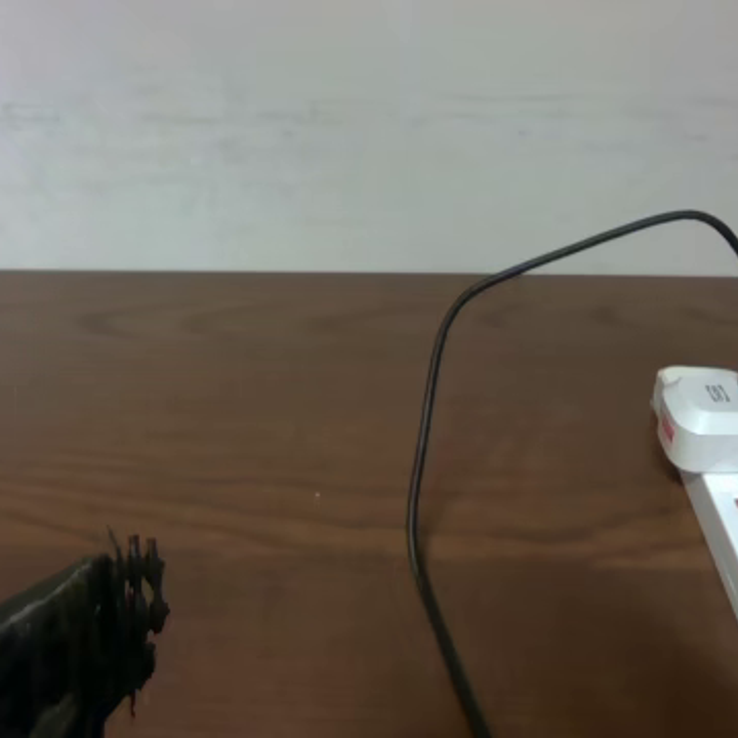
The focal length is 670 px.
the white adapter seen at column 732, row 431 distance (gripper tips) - 10.6 inches
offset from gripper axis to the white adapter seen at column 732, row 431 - right: 5.4 inches; down: 3.6 inches
